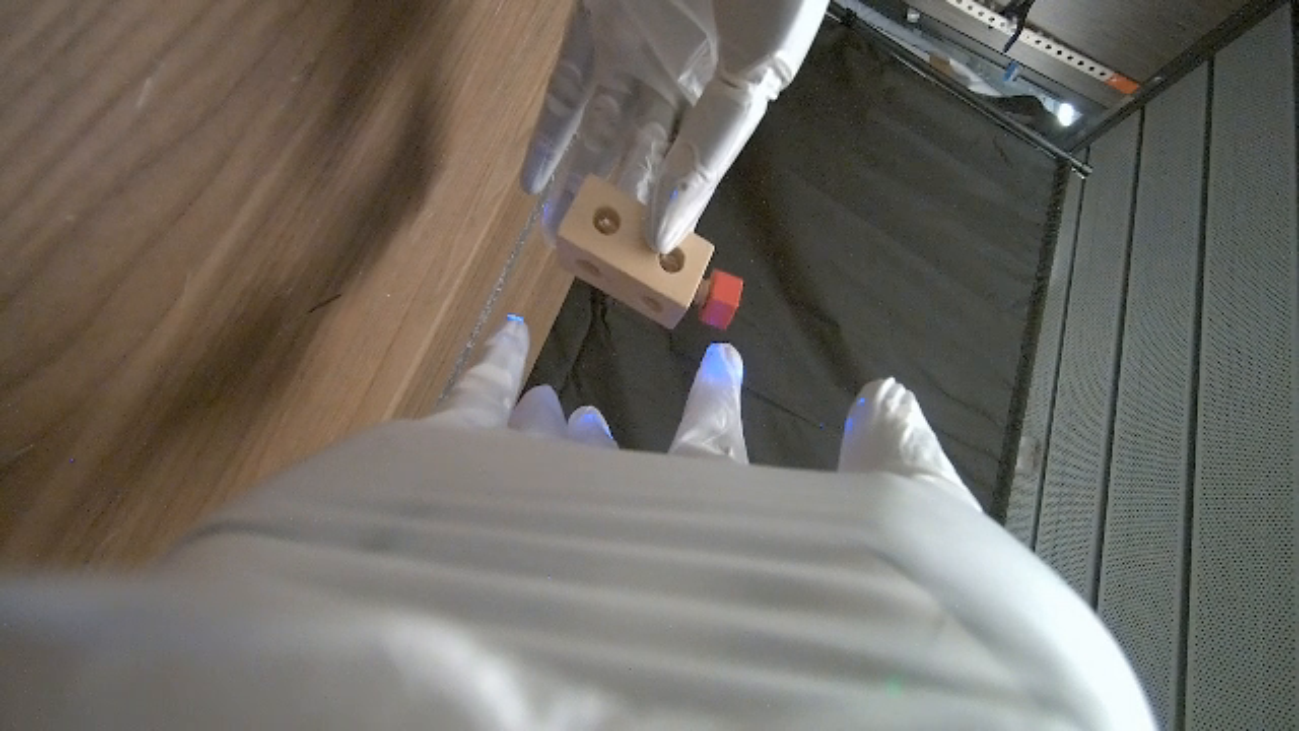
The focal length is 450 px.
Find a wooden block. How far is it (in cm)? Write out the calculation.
Location: (634, 252)
Opposite edges: (564, 213), (695, 291)
Apparent size = √((695 - 564)² + (291 - 213)²) = 152 px
True size ≈ 6.5 cm
Distance = focal length × true size / apparent size = 450 × 6.5 / 152 = 19.2 cm
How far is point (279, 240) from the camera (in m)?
0.19
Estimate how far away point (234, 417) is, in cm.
20.3
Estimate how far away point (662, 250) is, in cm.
19.6
